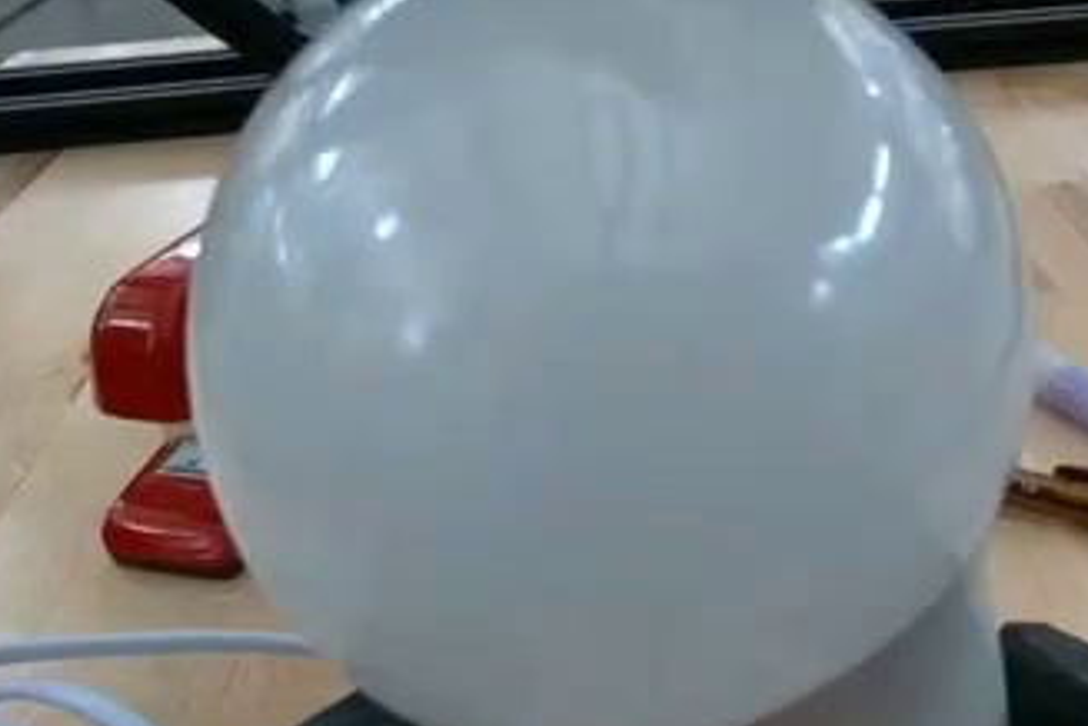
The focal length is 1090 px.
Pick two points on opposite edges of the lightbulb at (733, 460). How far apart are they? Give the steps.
True span ≈ 4.8 cm
Endpoints: (215, 486), (1020, 446)
Apparent span = sqrt((1020 - 215)^2 + (486 - 446)^2) = 806 px
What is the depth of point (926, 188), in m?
0.061
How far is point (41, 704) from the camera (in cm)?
22.6
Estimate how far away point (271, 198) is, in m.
0.062
